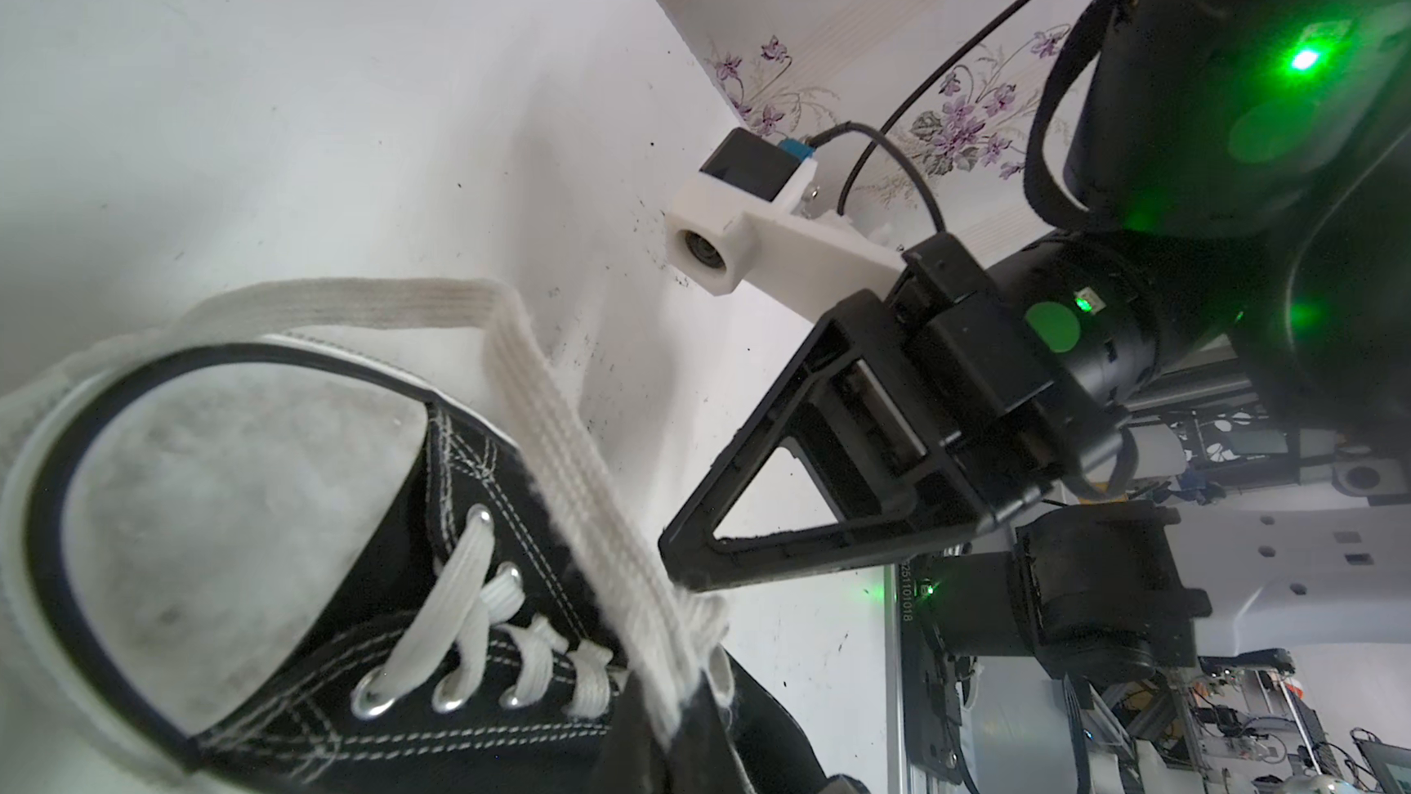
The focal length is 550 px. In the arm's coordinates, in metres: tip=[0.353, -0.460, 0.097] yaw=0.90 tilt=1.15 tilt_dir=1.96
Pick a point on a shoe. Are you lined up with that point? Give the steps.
Shoe: pixel (267, 563)
Spot straight below the gripper: (532, 688)
Error right in the image: about -0.055 m
Error up in the image: about 0.019 m
Image right, in the arm's axes = (cos(yaw), sin(yaw)) = (cos(0.90), sin(0.90)) = (0.622, 0.783)
Image up, in the arm's axes = (-sin(yaw), cos(yaw)) = (-0.783, 0.622)
Move = error right * image right + error up * image up = -0.055 * (0.622, 0.783) + 0.019 * (-0.783, 0.622) = (-0.049, -0.031) m
New position = tip + move = (0.353, -0.460) + (-0.049, -0.031) = (0.304, -0.491) m
Distance to move = sqrt((-0.049)^2 + (-0.031)^2) = 0.058 m
Lined up (within 0.02 m)? 0.058 >= 0.02, so no
